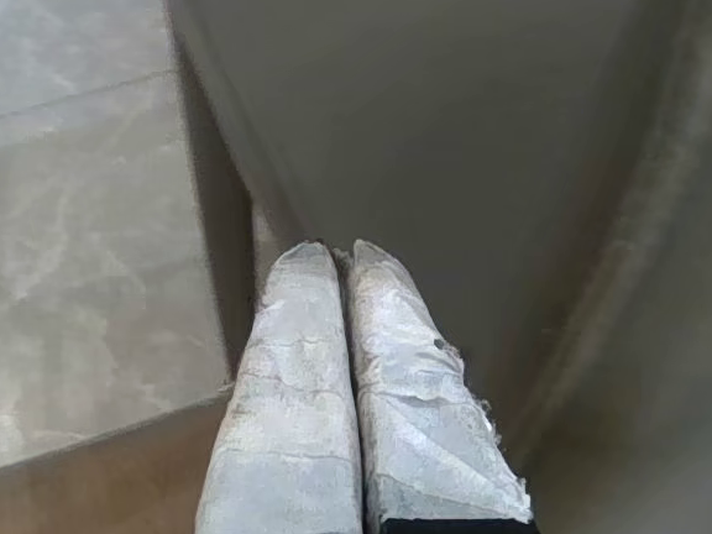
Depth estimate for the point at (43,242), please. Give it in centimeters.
106.7cm.
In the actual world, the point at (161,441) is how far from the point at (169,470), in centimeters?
3.7cm.
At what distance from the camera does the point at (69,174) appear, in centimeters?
115.4cm.
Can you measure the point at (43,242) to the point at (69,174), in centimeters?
13.4cm.
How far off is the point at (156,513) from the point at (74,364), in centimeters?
22.7cm.
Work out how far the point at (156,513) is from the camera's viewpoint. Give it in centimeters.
83.0cm.
